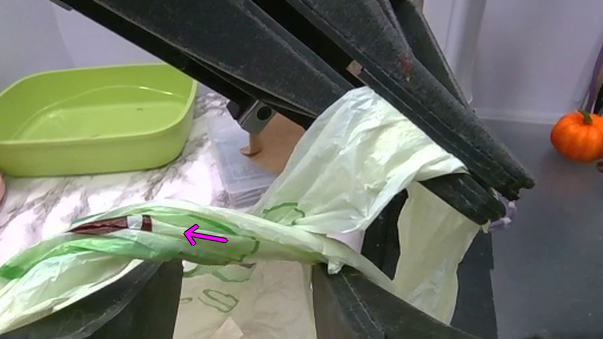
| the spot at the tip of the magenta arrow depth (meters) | 0.121 |
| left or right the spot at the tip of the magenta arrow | left |
